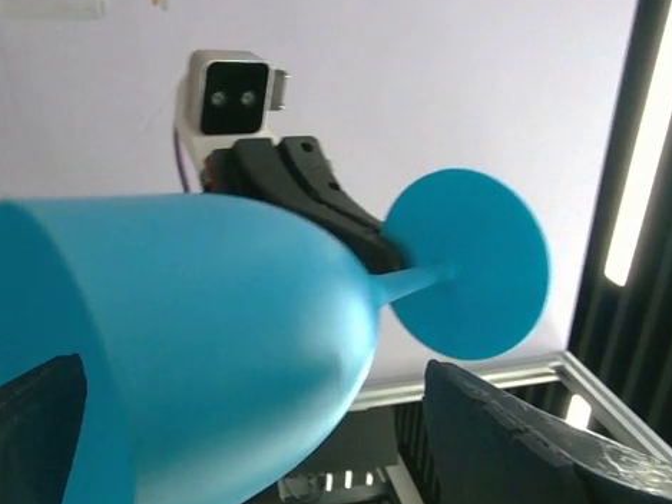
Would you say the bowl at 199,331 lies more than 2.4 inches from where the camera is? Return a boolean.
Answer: True
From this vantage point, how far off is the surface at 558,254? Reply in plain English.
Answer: The camera is 37.6 inches from the surface at 558,254.
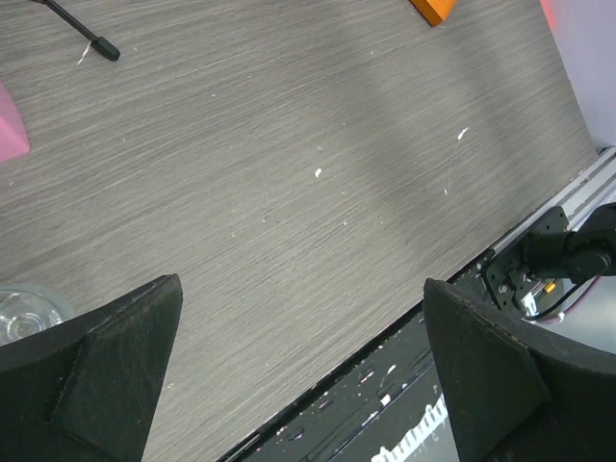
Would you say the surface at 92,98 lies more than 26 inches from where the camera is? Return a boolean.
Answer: False
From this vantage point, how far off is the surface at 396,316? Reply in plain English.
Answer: The camera is 18.9 inches from the surface at 396,316.
